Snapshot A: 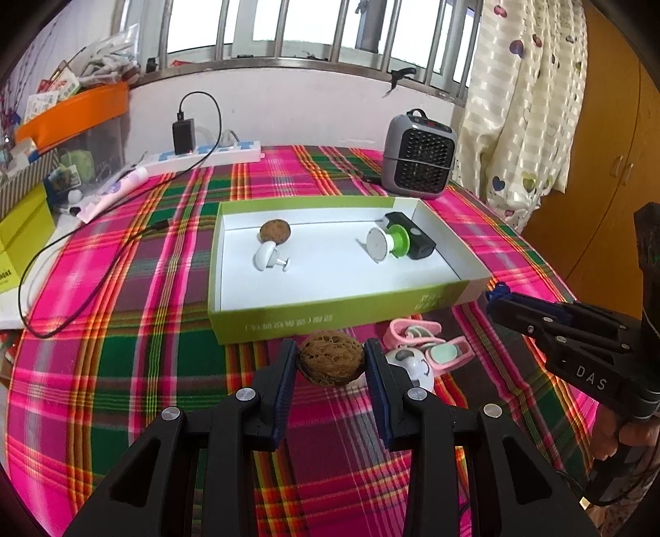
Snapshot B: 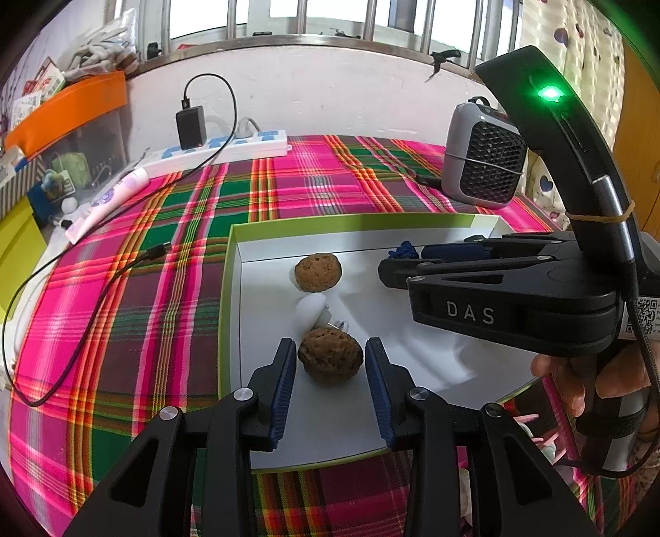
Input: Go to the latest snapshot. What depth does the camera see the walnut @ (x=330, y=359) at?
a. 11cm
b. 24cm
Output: a
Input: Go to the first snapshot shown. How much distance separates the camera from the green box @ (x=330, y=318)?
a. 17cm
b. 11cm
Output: a
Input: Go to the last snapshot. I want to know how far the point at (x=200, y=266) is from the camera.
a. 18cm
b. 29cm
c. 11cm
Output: a
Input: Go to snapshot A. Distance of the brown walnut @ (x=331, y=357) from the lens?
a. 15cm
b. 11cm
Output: b
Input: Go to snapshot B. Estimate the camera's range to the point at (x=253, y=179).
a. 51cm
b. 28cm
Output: b
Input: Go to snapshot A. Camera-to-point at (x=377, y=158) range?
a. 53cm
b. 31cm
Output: a
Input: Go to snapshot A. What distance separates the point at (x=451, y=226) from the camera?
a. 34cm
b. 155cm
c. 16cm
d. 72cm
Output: a
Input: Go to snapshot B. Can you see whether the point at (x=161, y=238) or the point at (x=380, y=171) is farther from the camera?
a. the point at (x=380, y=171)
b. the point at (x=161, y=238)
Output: a
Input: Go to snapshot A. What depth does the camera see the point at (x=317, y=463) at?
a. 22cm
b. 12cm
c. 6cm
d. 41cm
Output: b
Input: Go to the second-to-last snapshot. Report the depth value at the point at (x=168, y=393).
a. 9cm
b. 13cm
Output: b
